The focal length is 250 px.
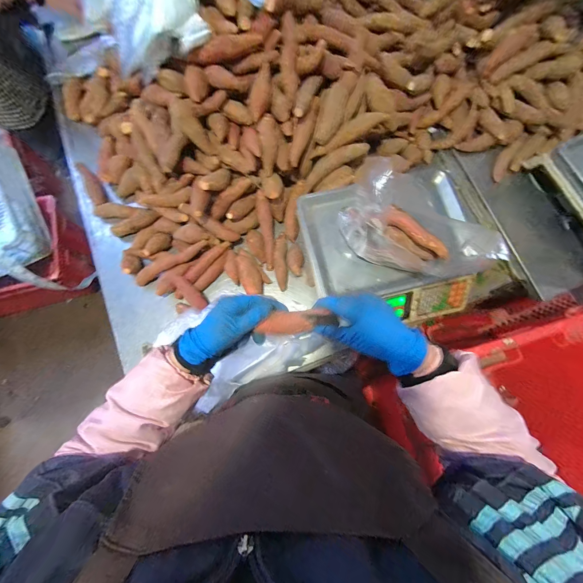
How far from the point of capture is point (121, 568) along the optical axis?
0.160 m

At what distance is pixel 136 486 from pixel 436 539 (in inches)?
9.00

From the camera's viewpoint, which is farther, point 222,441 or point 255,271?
point 255,271

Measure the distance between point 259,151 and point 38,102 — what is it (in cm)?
97.7

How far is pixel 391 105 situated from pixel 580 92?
484 millimetres

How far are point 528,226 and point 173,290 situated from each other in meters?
0.910

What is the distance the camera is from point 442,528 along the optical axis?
0.154m

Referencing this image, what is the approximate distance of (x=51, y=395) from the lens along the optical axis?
143.6 cm

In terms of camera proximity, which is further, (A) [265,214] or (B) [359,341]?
(A) [265,214]

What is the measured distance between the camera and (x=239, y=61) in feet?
1.543

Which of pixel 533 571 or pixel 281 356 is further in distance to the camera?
pixel 281 356

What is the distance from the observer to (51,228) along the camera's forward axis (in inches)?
44.68

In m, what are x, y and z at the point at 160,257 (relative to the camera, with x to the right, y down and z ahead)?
(-0.307, -0.080, 0.584)

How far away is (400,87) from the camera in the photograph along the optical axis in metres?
0.576

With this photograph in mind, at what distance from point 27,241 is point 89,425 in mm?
1188

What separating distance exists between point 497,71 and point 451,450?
0.809 meters

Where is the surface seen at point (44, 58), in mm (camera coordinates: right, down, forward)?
(-742, -701, 752)

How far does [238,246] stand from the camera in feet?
2.084

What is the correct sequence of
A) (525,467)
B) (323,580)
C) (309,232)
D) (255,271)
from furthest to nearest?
(255,271) > (309,232) > (525,467) > (323,580)

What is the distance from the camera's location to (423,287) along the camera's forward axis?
0.526 meters

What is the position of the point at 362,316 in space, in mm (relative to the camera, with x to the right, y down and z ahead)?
(89, 31, 314)

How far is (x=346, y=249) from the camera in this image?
522 millimetres

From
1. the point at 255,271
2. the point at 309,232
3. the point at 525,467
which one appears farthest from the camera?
the point at 255,271
